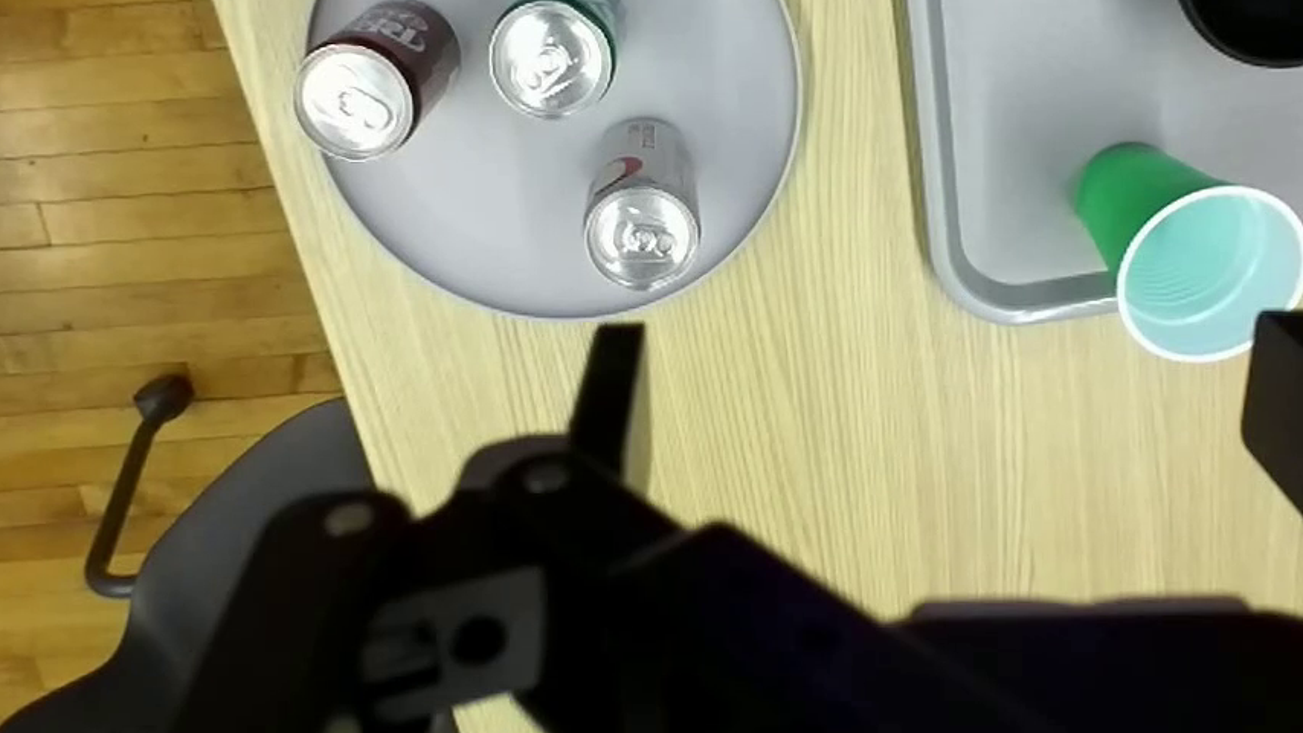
the silver can at pixel (644, 228) span across: 52 millimetres.
the green cup at pixel (1200, 238) camera distance: 607 millimetres.
the silver can at pixel (644, 228) depth estimate: 527 millimetres.
